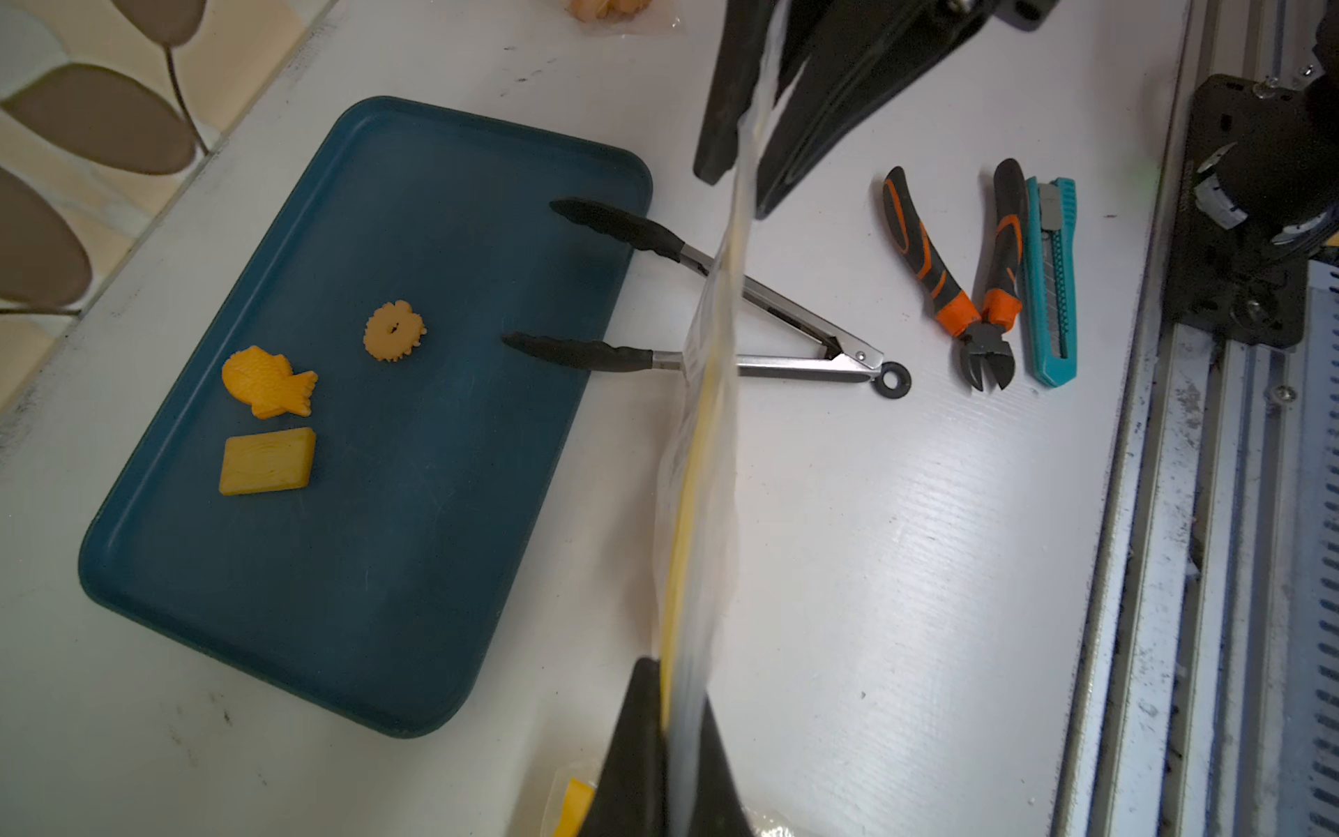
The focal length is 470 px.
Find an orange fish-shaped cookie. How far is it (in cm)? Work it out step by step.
Position in the image: (262, 381)
Opposite edges: (257, 417), (278, 355)
Span in the image = sqrt((278 - 257)^2 + (417 - 355)^2) = 65 px
Real span: about 4.1 cm
Distance from the camera = focal length * real span / span in the image = 470 * 4.1 / 65 = 29.6 cm
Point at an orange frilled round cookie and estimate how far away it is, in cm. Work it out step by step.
Position in the image: (392, 333)
Opposite edges: (369, 353), (413, 313)
Span in the image = sqrt((413 - 369)^2 + (353 - 313)^2) = 59 px
Real span: about 3.9 cm
Distance from the camera = focal length * real span / span in the image = 470 * 3.9 / 59 = 31.1 cm
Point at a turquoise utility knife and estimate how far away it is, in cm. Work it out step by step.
Position in the image: (1053, 204)
Opposite edges: (1049, 183), (1049, 385)
Span in the image = 385 - 183 = 202 px
Real span: about 13.6 cm
Distance from the camera = focal length * real span / span in the image = 470 * 13.6 / 202 = 31.6 cm
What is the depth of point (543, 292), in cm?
32.9
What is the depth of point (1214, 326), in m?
0.292
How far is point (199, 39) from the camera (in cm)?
37.9
